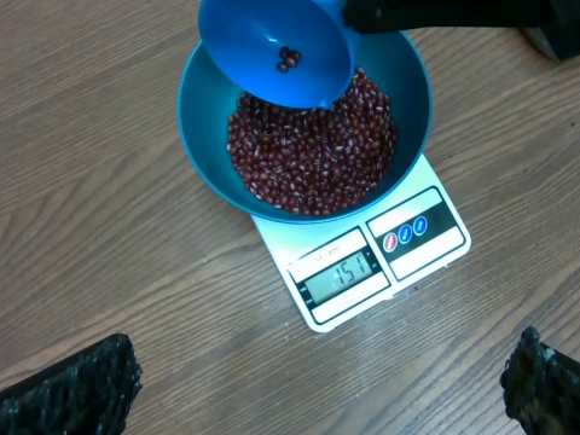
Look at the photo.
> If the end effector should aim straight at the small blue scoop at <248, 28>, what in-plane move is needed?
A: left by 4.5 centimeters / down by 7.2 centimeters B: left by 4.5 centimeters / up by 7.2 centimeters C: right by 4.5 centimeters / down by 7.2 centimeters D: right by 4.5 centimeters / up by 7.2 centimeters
B
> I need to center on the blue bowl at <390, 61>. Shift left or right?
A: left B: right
B
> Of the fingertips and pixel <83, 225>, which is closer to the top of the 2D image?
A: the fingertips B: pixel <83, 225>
B
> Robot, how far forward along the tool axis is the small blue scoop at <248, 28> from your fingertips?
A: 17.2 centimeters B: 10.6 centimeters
A
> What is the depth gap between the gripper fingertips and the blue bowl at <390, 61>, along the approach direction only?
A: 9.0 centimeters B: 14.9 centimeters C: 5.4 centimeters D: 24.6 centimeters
D
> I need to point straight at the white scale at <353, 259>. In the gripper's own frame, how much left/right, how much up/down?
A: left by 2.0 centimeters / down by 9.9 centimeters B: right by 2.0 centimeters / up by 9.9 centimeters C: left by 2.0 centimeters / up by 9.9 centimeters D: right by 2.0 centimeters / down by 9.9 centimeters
D
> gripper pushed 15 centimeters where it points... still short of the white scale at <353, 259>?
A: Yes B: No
A
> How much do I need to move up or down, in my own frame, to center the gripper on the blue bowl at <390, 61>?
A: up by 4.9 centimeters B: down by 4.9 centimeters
A
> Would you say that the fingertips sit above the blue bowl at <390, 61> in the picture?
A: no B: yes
A
